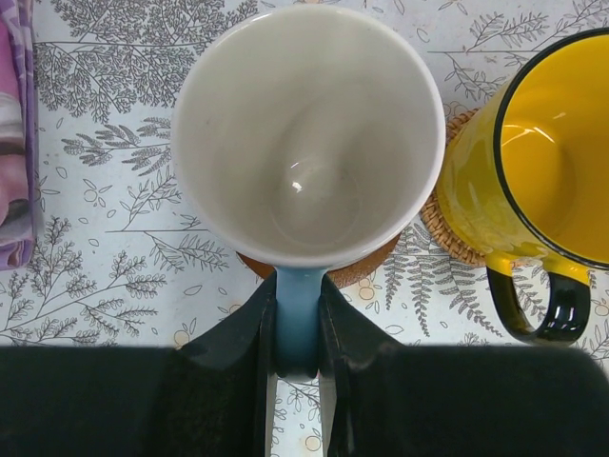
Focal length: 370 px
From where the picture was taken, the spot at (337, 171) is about 6.8 in away.
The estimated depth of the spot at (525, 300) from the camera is 8.6 in.
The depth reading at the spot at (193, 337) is 8.7 in.
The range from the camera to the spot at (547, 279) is 8.6 in.
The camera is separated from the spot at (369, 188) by 6.3 in.
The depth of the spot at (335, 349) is 2.9 in.
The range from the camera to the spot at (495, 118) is 5.2 in.
